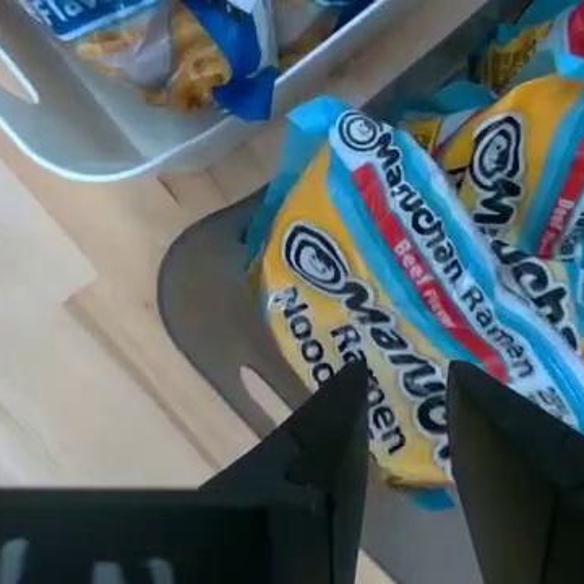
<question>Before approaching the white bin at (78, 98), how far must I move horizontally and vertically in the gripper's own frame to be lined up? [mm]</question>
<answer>The gripper should go 122 mm left and 57 mm up.</answer>
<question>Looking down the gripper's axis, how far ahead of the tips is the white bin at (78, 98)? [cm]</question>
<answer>Roughly 12.7 cm.</answer>
